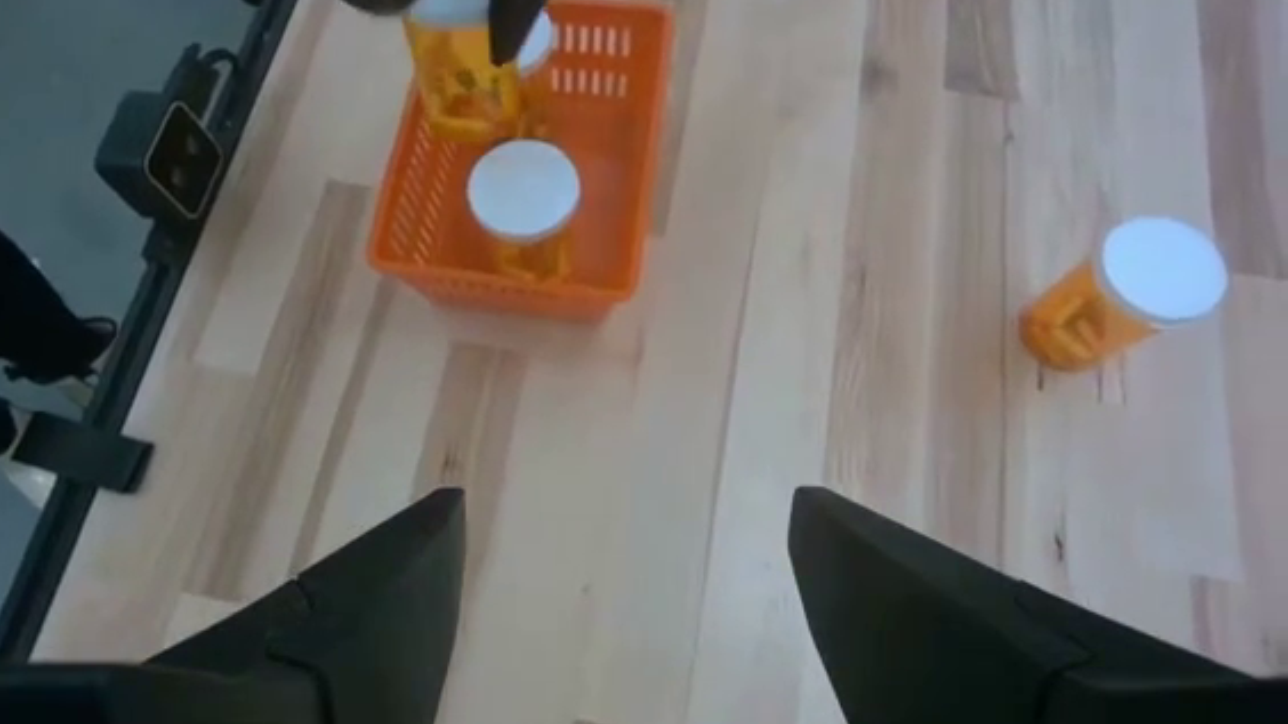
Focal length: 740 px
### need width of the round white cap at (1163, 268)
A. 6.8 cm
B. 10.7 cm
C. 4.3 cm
C.

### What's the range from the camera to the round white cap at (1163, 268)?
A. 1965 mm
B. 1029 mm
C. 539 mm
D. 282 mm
D.

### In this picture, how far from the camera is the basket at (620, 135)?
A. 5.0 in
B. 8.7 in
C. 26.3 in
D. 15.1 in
D.

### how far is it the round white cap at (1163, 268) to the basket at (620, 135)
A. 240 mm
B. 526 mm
A.

